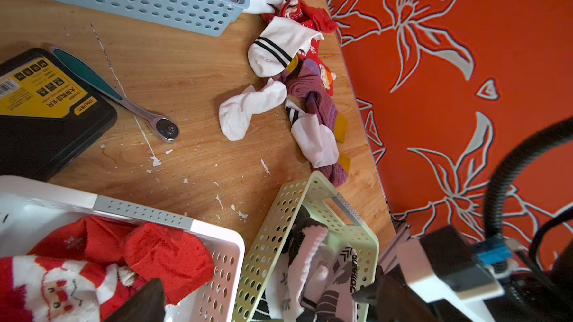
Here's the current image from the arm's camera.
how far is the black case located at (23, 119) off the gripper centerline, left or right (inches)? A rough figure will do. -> Roughly 9 inches to the left for the black case located at (23, 119).
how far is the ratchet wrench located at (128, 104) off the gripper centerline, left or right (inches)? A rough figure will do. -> Roughly 7 inches to the left for the ratchet wrench located at (128, 104).
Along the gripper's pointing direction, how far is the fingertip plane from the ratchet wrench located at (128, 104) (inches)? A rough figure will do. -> Approx. 8 inches.
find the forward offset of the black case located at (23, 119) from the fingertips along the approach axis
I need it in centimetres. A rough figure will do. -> About 13 centimetres along the axis.
